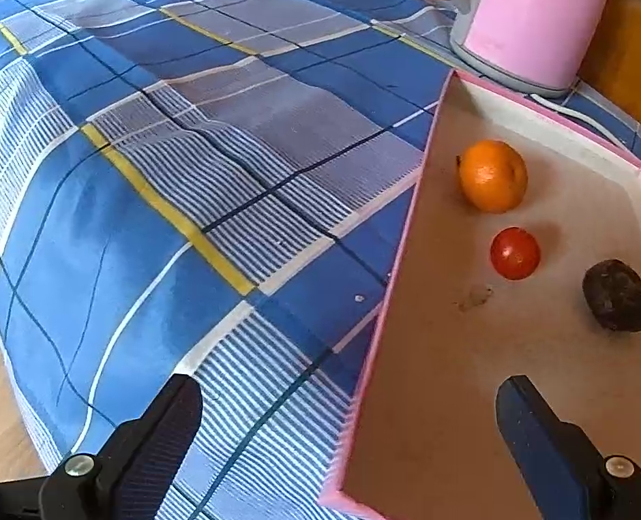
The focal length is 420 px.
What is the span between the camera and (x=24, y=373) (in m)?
0.204

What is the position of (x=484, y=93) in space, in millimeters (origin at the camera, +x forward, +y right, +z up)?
(285, 124, 128)

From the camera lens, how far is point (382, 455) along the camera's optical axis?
0.134 metres

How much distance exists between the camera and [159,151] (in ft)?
0.701

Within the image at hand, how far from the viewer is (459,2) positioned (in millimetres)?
335

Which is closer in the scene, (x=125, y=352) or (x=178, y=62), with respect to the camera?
(x=125, y=352)

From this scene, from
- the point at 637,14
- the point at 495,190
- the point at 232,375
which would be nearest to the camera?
the point at 232,375

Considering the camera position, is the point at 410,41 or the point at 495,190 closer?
the point at 495,190

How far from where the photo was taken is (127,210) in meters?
0.190

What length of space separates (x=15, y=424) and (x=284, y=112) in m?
0.296

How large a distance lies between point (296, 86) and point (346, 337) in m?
0.199

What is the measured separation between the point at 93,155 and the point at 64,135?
0.038m

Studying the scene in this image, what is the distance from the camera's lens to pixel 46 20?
1.093 ft

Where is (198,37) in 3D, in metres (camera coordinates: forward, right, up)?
(0.324, -0.111, 0.196)

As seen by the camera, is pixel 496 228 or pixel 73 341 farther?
pixel 496 228

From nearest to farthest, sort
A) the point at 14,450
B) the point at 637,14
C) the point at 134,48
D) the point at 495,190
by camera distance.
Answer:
the point at 495,190 < the point at 14,450 < the point at 134,48 < the point at 637,14

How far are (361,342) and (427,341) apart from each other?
0.028 m

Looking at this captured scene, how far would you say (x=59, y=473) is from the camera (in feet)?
0.211

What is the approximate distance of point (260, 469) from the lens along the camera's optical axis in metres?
0.146

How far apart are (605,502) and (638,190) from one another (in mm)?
308

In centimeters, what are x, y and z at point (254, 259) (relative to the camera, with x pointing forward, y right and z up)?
(18.0, -2.9, 0.0)

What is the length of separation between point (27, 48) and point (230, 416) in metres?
0.385

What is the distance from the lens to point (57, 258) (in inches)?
7.68
